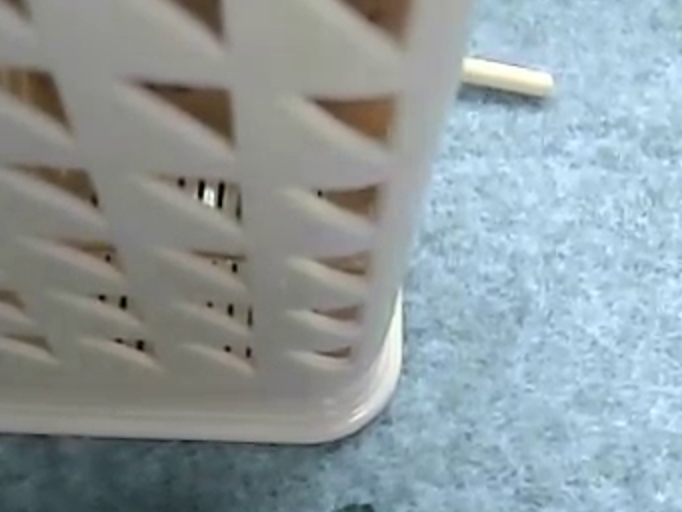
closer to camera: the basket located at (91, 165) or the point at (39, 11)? point at (39, 11)
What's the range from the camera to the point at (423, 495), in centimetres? 17.1
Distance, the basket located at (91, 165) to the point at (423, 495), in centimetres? 9.8
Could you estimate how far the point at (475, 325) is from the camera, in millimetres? 189
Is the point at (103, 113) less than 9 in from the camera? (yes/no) Yes.
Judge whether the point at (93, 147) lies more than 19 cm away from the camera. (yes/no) No.
